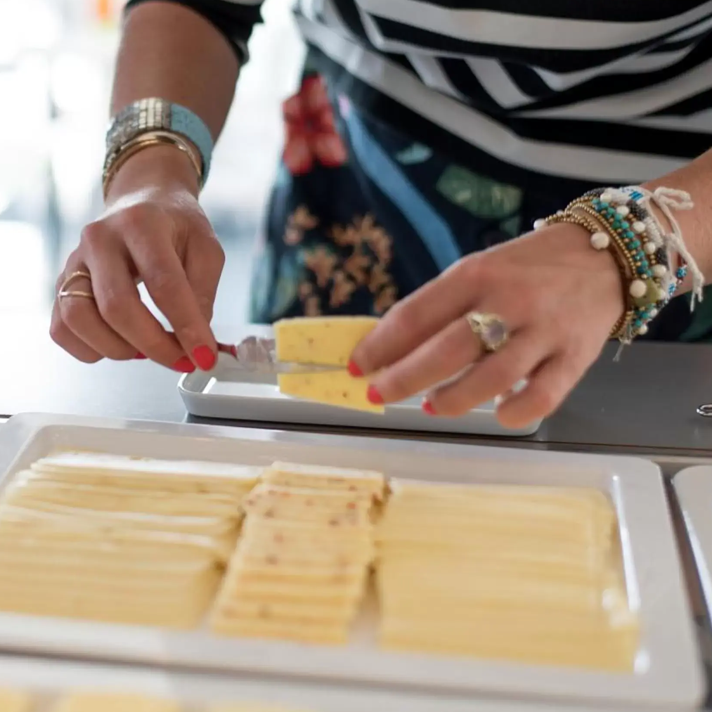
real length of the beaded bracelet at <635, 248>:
7.1 centimeters
